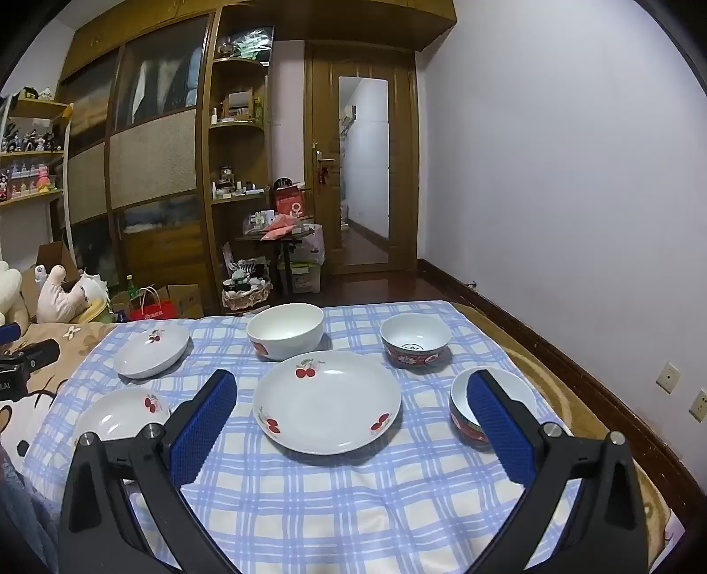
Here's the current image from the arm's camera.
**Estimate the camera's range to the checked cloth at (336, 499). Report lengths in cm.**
~21.2cm.

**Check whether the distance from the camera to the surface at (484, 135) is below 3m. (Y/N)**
Y.

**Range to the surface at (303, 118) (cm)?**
~173.1cm.

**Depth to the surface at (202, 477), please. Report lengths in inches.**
~8.7in.

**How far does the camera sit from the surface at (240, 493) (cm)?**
~21.2cm.

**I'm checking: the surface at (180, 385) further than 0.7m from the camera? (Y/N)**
N.

